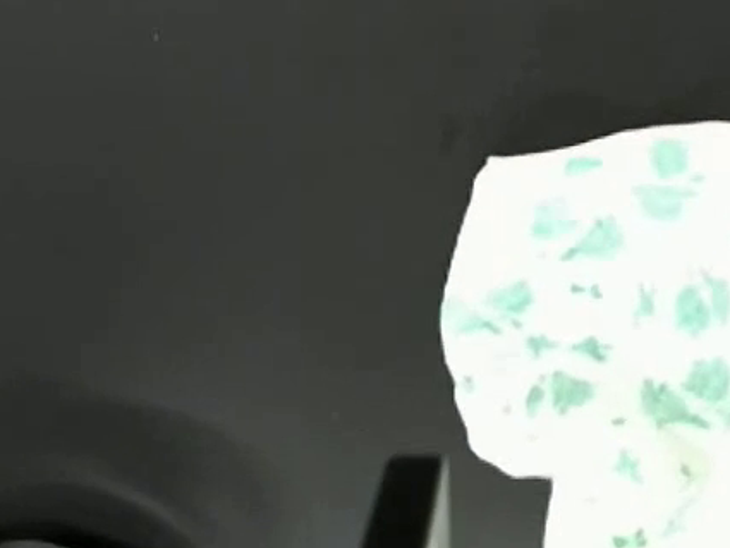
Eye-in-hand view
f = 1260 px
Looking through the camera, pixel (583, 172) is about 0.327 m away.
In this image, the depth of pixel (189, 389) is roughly 0.400 m.
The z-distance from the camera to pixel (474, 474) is 0.383 m.
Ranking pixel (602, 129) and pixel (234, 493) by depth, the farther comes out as pixel (234, 493).
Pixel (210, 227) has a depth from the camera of 0.371 m.
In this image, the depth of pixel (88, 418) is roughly 0.417 m.
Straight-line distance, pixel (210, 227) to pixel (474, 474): 0.108 m.
